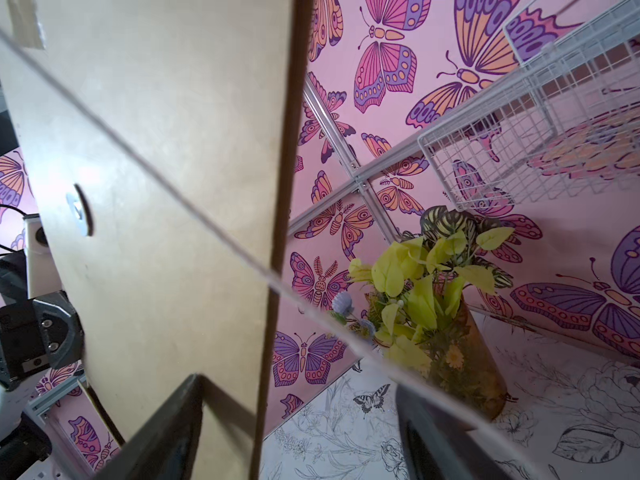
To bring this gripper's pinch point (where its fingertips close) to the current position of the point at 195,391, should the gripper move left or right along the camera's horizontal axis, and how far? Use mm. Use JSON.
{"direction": "left", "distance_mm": 35}

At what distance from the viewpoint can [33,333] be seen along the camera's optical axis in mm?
236

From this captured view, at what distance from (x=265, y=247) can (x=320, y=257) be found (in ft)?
2.430

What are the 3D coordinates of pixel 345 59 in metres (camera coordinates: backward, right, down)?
(-0.597, 0.053, -0.372)

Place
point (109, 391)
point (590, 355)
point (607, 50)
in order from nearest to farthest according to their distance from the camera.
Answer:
point (109, 391)
point (607, 50)
point (590, 355)

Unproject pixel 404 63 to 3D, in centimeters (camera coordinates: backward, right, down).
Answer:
(-48.2, 14.5, -29.0)

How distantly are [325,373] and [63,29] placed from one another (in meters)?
0.849

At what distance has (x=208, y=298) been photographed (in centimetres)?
7.9

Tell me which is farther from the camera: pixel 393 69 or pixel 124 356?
pixel 393 69

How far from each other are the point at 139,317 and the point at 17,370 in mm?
240

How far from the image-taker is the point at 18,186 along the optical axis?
619mm

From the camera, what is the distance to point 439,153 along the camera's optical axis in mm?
525

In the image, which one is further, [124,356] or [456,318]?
[456,318]

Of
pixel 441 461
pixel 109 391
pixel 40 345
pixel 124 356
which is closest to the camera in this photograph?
pixel 441 461

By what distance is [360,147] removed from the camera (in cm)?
73.4

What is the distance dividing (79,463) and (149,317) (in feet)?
3.021

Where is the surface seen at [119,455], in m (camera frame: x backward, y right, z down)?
(-0.059, -0.046, 0.047)

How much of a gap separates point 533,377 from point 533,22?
0.461m

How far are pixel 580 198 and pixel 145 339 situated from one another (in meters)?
0.493

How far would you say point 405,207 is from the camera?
71.9 centimetres

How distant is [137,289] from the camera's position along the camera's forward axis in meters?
0.112

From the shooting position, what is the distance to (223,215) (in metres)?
0.065

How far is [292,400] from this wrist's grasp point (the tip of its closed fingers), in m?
0.793

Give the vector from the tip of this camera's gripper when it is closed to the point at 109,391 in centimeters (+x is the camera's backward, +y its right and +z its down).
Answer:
(-10.3, -15.8, 6.2)

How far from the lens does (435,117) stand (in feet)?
1.605

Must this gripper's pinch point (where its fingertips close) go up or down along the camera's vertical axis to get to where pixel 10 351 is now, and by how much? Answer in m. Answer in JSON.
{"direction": "down", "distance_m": 0.046}
